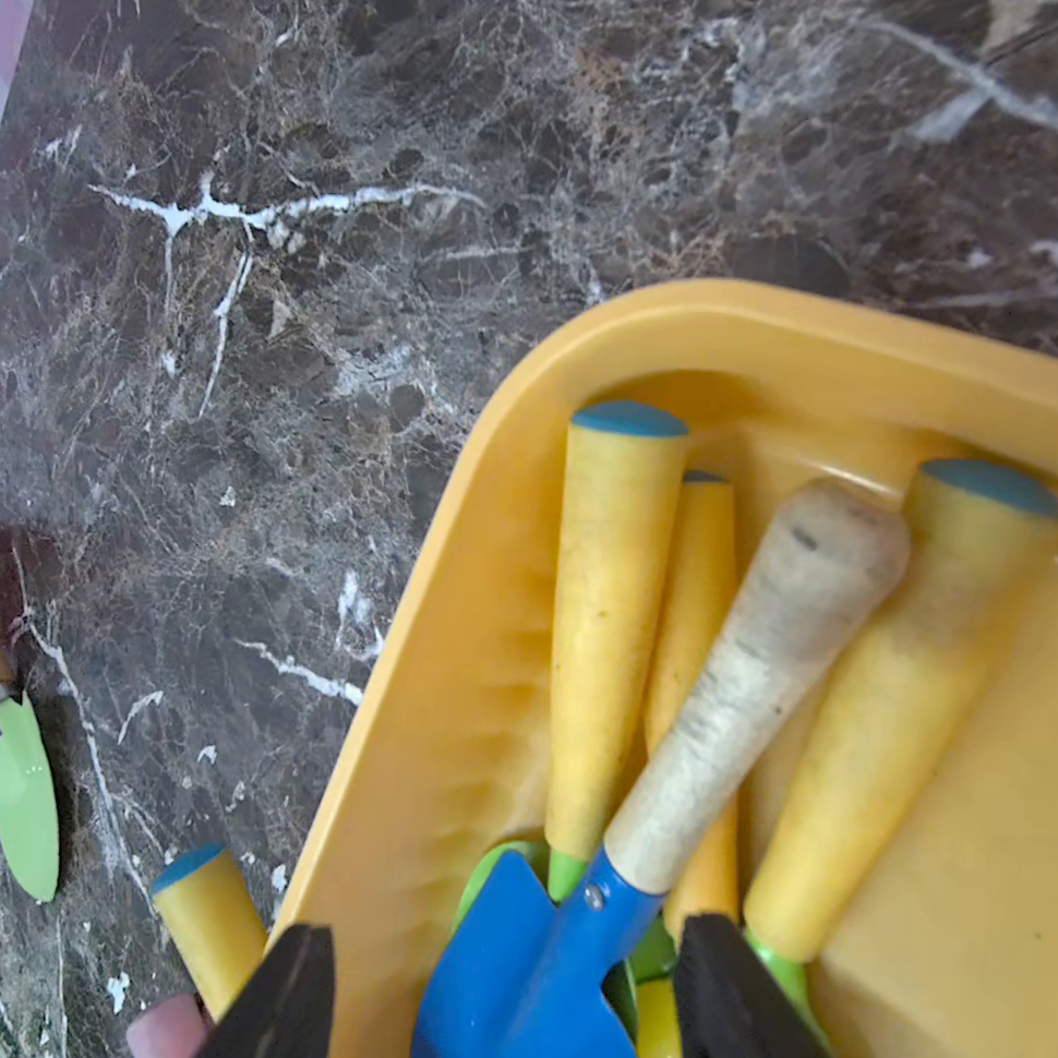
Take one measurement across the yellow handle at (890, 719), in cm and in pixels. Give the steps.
Real size ≈ 10.4 cm
Endpoints: (781, 956), (1006, 468)
Size in pixels = √((1006 − 781)² + (956 − 468)²) = 537 px
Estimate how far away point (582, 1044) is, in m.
0.17
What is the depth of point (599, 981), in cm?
17.0
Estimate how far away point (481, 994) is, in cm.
20.2
